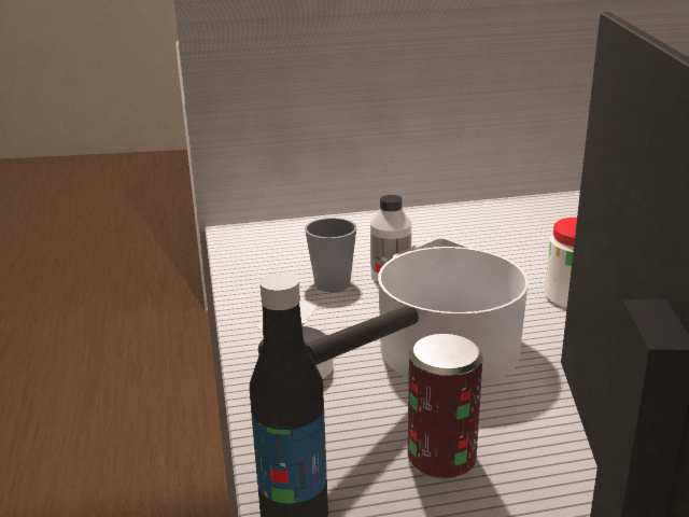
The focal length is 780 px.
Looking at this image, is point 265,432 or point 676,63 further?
point 265,432

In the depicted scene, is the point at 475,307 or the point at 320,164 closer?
the point at 475,307

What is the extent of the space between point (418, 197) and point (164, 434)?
91.1 centimetres

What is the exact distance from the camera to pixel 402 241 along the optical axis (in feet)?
3.496

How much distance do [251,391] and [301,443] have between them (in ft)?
0.190

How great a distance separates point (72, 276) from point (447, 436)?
2.183m

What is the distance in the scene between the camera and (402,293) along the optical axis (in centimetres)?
97.2

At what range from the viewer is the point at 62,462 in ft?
5.800

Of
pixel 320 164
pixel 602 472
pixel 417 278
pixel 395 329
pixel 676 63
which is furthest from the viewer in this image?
pixel 320 164

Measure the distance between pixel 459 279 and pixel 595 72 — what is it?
407mm

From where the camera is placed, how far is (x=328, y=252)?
40.91 inches

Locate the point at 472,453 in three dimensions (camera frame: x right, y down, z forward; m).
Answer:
(0.118, 0.181, 0.726)

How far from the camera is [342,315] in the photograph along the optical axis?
101.5cm

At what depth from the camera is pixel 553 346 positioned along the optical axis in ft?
3.067

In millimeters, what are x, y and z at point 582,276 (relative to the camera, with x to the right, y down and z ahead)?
(201, 15, 658)

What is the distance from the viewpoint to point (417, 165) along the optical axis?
1326 mm

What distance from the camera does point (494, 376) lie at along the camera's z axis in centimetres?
86.7
